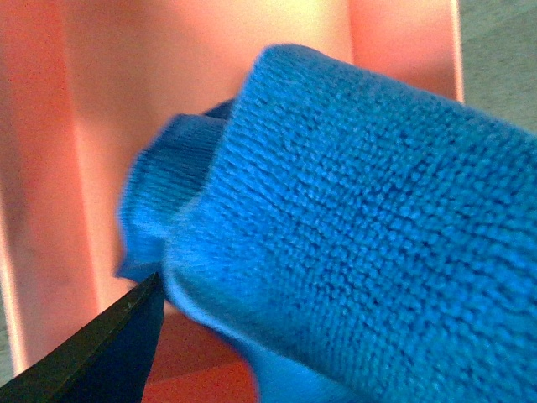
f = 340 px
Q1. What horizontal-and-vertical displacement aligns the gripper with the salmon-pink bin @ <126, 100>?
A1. About 111 millimetres to the left and 15 millimetres up.

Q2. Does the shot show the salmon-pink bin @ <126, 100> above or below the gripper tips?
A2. The salmon-pink bin @ <126, 100> appears above the gripper tips in the shot.

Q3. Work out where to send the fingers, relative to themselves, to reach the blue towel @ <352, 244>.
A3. The blue towel @ <352, 244> is 10 millimetres to the right, 27 millimetres up and 18 millimetres back.

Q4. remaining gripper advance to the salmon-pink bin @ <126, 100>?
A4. 170 millimetres forward.

